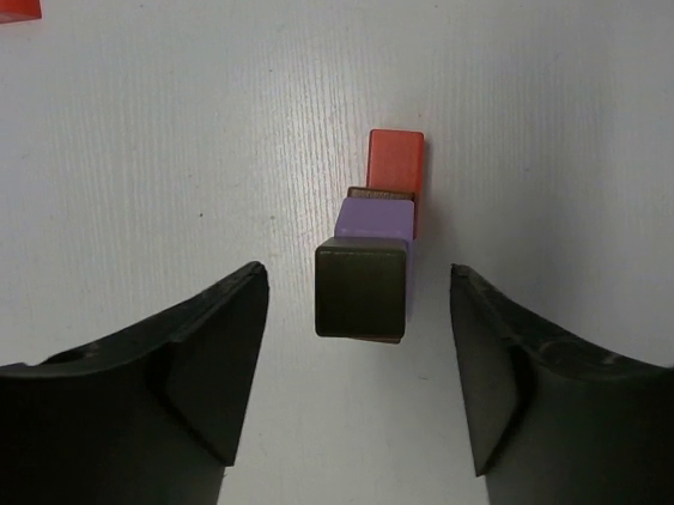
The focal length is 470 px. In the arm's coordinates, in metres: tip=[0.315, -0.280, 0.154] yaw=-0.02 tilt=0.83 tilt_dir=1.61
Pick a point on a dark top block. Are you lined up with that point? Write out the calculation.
Dark top block: at (359, 304)
Where the gripper would land, going straight down: (357, 275)
Error right in the picture: about 0.001 m
Error up in the picture: about -0.009 m
Picture right, in the arm's axes = (cos(yaw), sin(yaw)) = (cos(-0.02), sin(-0.02)) = (1.000, -0.020)
Picture up, in the arm's axes = (-sin(yaw), cos(yaw)) = (0.020, 1.000)
Move = error right * picture right + error up * picture up = 0.001 * (1.000, -0.020) + (-0.009) * (0.020, 1.000) = (0.001, -0.009) m
New position = tip + move = (0.315, -0.280) + (0.001, -0.009) = (0.316, -0.289) m
Distance to move = sqrt(0.001^2 + (-0.009)^2) = 0.009 m
Lined up (within 0.02 m)? 0.009 < 0.02, so yes
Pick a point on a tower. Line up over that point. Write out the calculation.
Tower: at (376, 218)
Where the gripper would land, going straight down: (357, 275)
Error right in the picture: about 0.004 m
Error up in the picture: about 0.016 m
Picture right, in the arm's axes = (cos(yaw), sin(yaw)) = (cos(-0.02), sin(-0.02)) = (1.000, -0.020)
Picture up, in the arm's axes = (-sin(yaw), cos(yaw)) = (0.020, 1.000)
Move = error right * picture right + error up * picture up = 0.004 * (1.000, -0.020) + 0.016 * (0.020, 1.000) = (0.004, 0.016) m
New position = tip + move = (0.315, -0.280) + (0.004, 0.016) = (0.319, -0.264) m
Distance to move = sqrt(0.004^2 + 0.016^2) = 0.016 m
Lined up to begin with (within 0.02 m)? 0.016 < 0.02, so yes
